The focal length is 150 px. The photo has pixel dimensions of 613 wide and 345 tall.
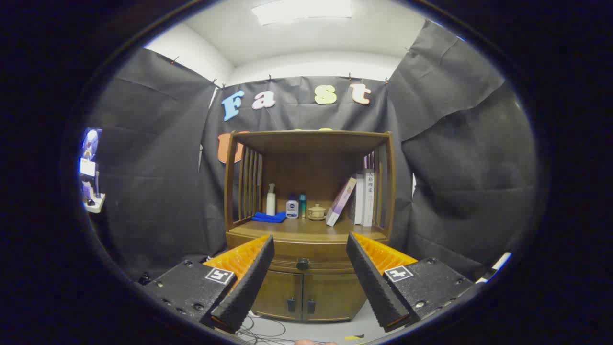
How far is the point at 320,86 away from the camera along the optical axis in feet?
4.121

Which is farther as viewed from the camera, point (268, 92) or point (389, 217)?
point (268, 92)

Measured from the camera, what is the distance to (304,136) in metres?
0.509

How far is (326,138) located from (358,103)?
37.43 inches

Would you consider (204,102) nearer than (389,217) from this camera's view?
No

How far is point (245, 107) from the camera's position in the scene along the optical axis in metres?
1.261

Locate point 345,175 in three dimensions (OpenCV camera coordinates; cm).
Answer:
(17.9, 0.2, 78.5)

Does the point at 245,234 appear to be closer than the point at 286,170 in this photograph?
Yes

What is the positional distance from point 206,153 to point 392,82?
182.9 centimetres

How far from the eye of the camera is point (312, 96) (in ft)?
4.078

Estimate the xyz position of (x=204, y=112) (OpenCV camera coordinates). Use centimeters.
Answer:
(-105.3, -70.5, 112.9)

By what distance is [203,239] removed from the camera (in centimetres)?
102.0

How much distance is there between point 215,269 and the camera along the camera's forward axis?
0.202 feet

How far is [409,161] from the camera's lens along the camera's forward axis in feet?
3.151

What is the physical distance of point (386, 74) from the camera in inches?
49.32

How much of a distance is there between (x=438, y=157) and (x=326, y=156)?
2.180ft

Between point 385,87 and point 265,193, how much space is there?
155.2 cm
